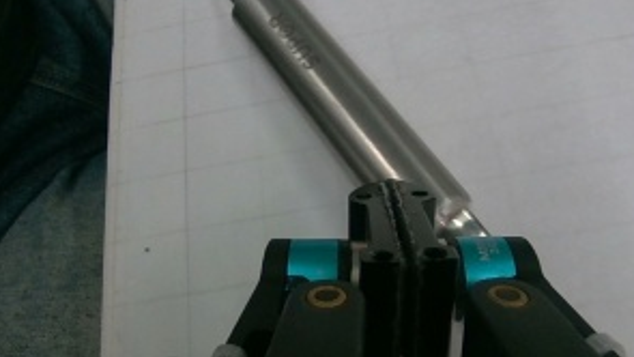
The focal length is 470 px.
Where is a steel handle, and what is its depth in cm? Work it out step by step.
Pixel: (347, 84)
Edges: (321, 127), (371, 84)
Size in pixels = sqrt((371 - 321)**2 + (127 - 84)**2) = 66 px
Actual size ~ 2.1 cm
Depth = focal length * actual size / size in pixels = 470 * 2.1 / 66 = 15.0 cm
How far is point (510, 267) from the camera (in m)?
0.08
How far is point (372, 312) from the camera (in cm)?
7.5
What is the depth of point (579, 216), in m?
0.13
